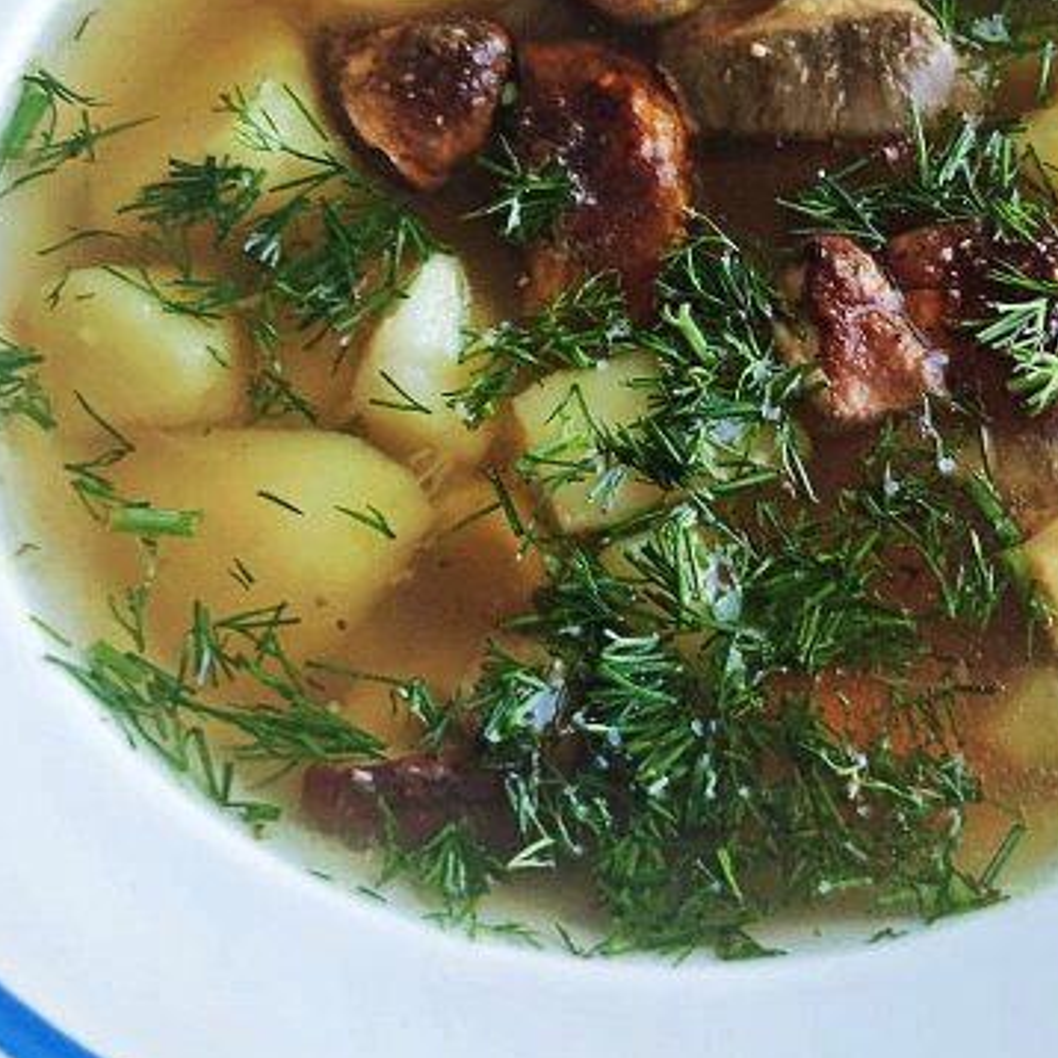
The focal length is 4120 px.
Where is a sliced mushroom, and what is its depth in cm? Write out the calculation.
Location: (823, 51)
Opposite edges: (678, 81), (935, 25)
Size in the image = √((935 − 678)² + (81 − 25)²) = 263 px
Real size ≈ 3.0 cm
Distance = focal length × real size ÷ size in the image = 4120 × 3.0 ÷ 263 = 47.0 cm
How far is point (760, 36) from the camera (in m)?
0.471
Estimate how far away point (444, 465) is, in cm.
44.8
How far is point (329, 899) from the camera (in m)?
0.411
